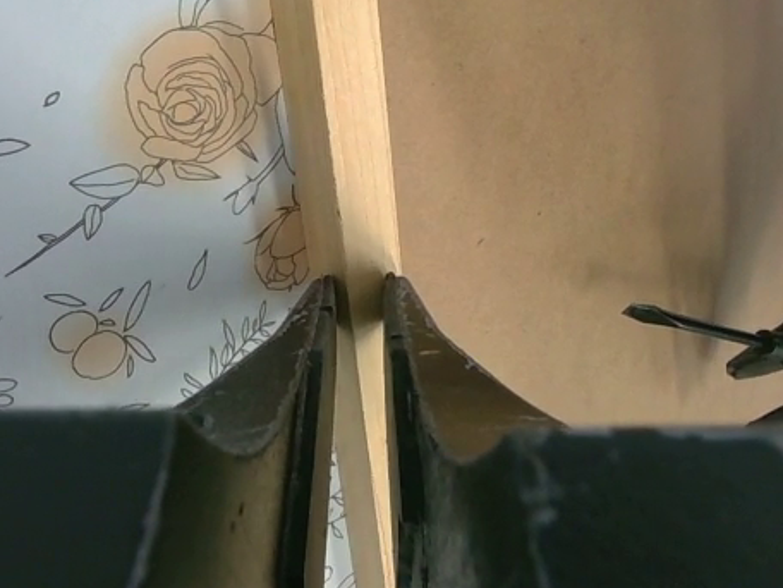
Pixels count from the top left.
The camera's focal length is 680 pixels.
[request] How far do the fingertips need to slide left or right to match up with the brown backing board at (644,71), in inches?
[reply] Around 3.5 in right.
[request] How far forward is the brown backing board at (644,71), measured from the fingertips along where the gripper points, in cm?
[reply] 8.7 cm more.
